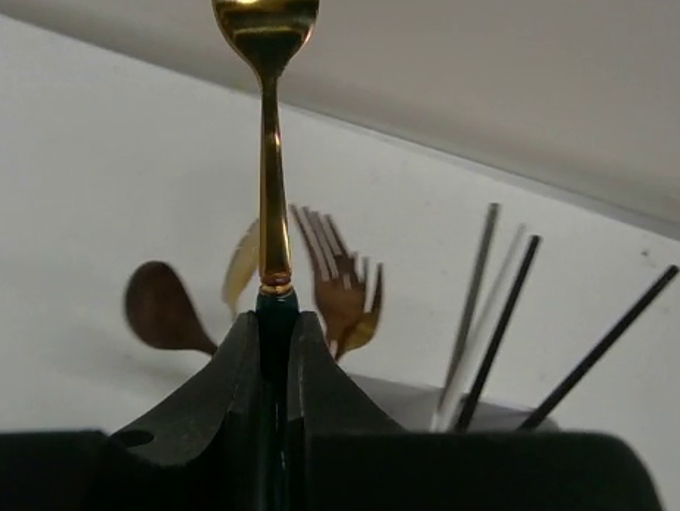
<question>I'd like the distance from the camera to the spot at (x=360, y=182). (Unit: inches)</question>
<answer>about 16.5 inches</answer>
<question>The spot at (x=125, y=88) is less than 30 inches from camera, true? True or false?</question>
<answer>true</answer>
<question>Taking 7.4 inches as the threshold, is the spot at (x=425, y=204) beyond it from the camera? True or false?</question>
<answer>true</answer>
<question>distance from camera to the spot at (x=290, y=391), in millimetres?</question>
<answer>about 95 millimetres</answer>
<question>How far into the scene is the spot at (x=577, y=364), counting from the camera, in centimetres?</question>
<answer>about 41.0 centimetres</answer>
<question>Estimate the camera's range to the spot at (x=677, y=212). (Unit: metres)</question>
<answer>about 0.480 metres</answer>
